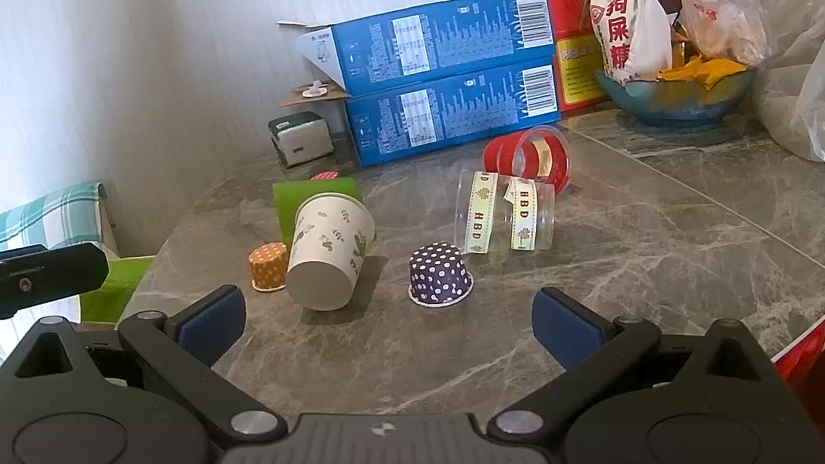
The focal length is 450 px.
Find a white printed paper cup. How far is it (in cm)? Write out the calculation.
Pixel: (332, 226)
Edges: (321, 310), (341, 193)
Size in pixels = sqrt((341 - 321)^2 + (310 - 193)^2) = 119 px
True size: about 10.0 cm
Depth = focal length * true size / size in pixels = 450 * 10.0 / 119 = 37.8 cm
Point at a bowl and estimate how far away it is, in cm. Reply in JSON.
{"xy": [659, 102], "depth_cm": 48.2}
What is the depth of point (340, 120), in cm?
80.9
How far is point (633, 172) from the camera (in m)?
0.434
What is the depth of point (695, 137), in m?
0.471
